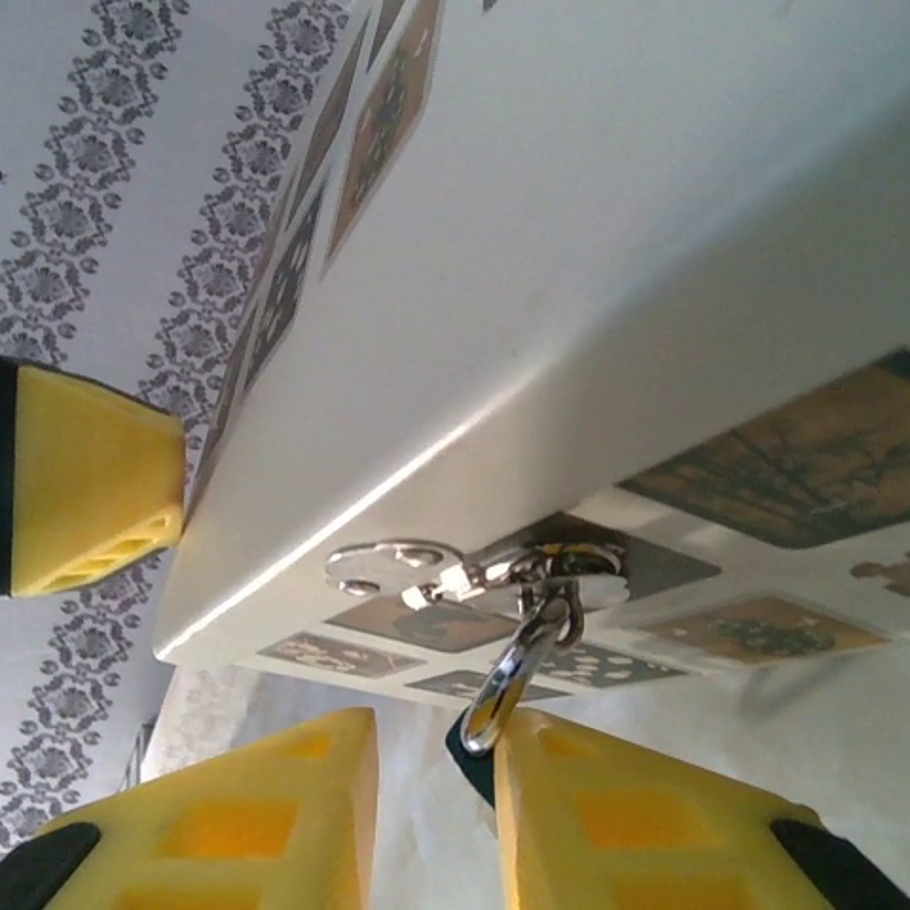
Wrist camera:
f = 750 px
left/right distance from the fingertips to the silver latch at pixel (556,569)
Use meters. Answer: right: 0.013
